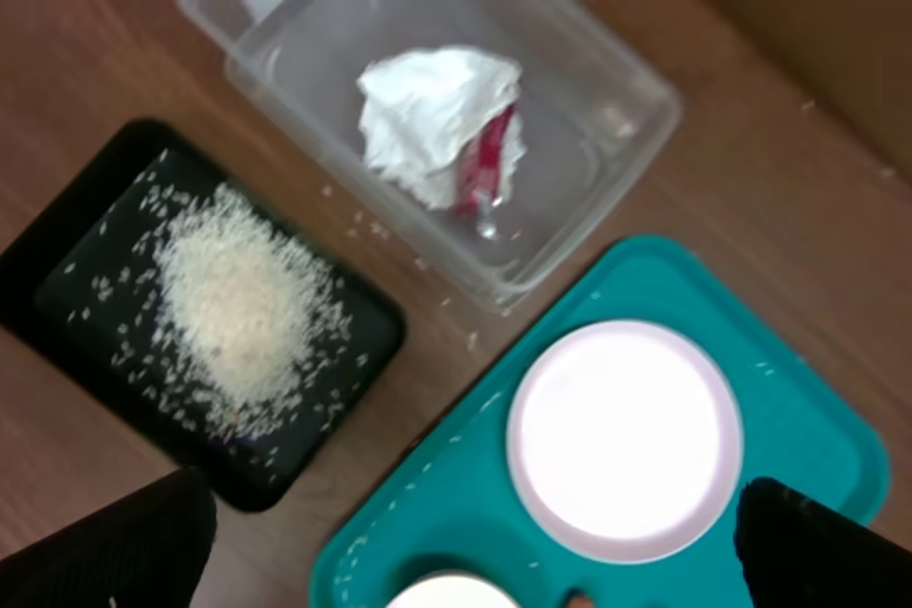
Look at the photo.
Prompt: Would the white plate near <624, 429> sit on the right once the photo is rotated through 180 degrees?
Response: no

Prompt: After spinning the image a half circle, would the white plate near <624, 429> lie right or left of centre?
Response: left

